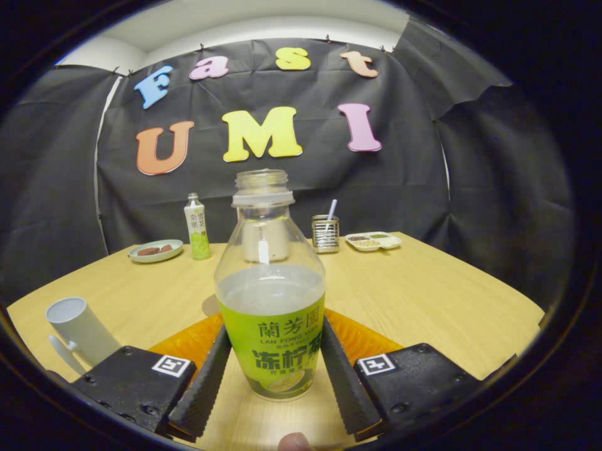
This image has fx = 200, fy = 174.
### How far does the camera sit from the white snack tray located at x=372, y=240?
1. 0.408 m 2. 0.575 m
2

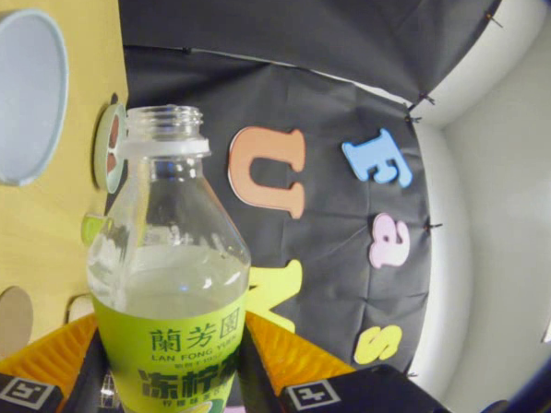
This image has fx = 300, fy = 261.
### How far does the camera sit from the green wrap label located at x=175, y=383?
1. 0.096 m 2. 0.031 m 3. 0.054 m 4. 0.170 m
1

